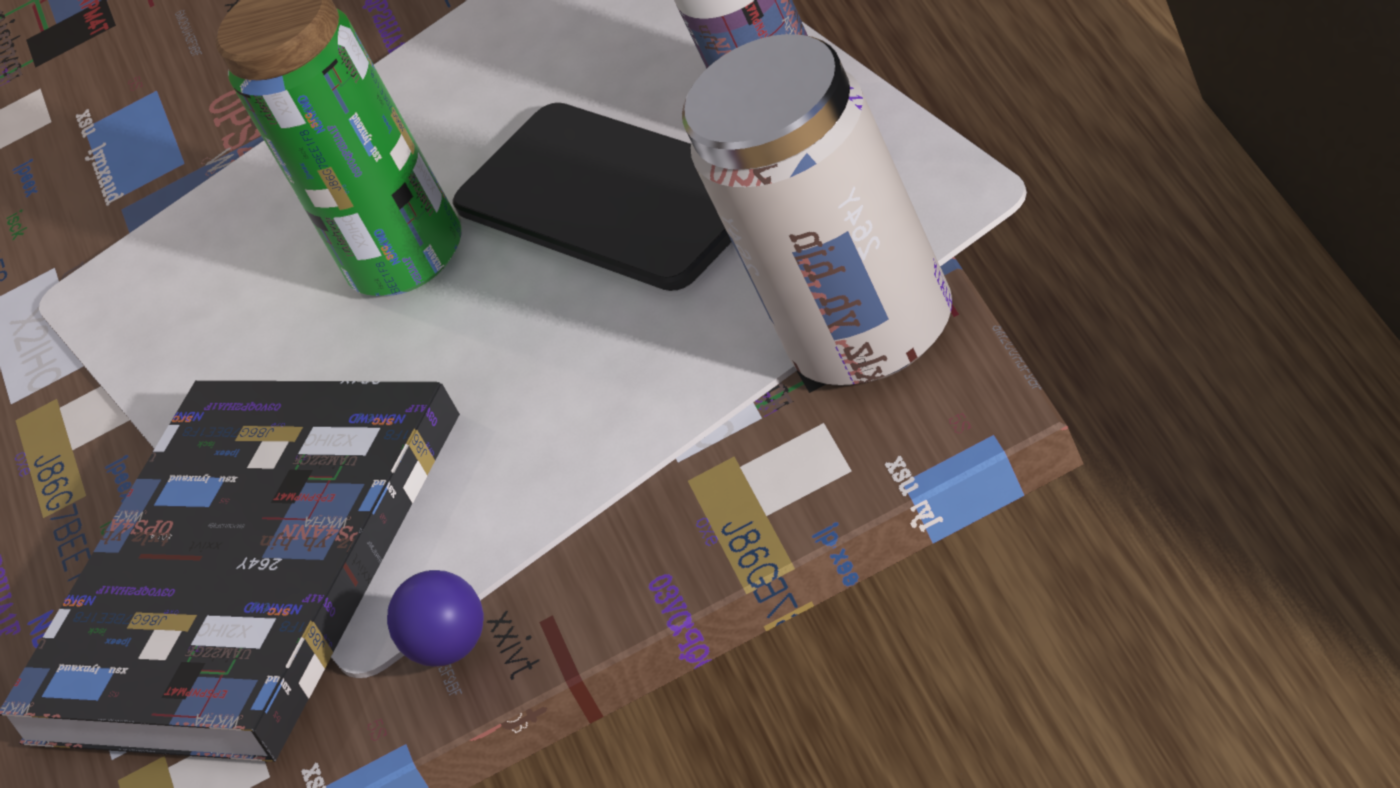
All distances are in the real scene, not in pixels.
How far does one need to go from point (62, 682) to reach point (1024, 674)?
96.9 centimetres

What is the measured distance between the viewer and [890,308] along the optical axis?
1.57m

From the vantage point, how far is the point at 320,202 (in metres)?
1.73

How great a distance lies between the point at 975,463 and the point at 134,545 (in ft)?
1.26

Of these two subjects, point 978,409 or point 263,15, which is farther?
point 263,15

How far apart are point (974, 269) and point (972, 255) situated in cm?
1.6

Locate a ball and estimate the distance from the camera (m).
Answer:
[435, 618], 1.546 m

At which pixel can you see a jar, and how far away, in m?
[340,142], 1.702 m

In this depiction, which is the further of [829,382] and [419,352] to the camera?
[419,352]

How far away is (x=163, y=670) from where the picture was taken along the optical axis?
5.264 feet

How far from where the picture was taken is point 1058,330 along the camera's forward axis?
8.811 feet

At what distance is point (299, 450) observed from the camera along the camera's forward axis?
5.502 ft

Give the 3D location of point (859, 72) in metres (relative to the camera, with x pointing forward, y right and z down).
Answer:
(1.759, 0.074, -0.149)

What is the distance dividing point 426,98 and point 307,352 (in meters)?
0.18

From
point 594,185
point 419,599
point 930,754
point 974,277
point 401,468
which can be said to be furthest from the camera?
point 974,277

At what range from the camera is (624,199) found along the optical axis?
1742 millimetres

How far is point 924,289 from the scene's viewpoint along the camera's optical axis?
1.58 m

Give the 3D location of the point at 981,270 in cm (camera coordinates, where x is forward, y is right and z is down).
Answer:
(276.2, 20.5, -9.0)

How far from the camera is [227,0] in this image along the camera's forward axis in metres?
2.01
